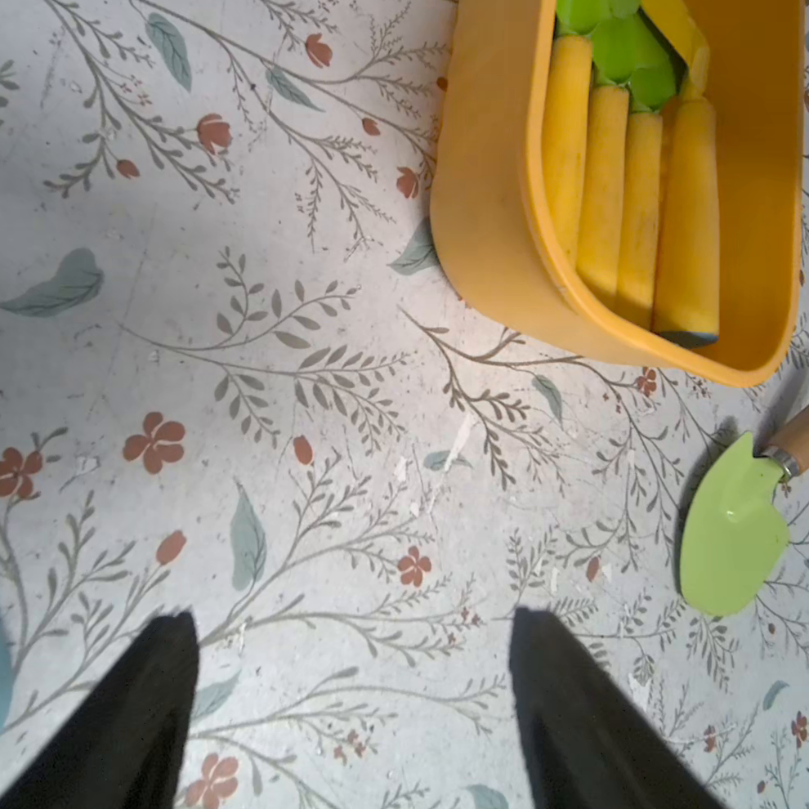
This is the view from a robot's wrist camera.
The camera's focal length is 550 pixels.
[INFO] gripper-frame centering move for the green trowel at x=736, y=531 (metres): right by 0.212; down by 0.138
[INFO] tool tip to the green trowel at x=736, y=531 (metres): 0.297
